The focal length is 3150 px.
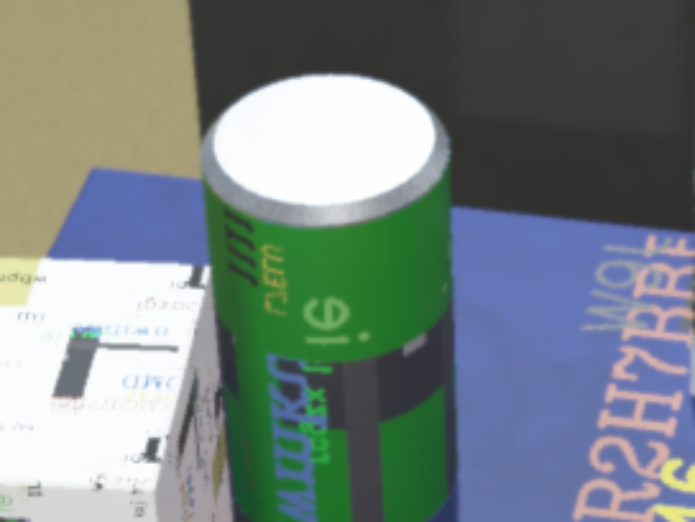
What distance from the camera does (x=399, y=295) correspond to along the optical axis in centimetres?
83.8

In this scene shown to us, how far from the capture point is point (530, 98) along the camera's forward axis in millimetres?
1162

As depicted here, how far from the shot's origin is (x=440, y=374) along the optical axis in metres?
0.87

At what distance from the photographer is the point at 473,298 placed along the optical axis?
97.9cm

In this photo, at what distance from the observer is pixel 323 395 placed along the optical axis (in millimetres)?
851

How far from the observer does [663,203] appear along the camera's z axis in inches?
46.33

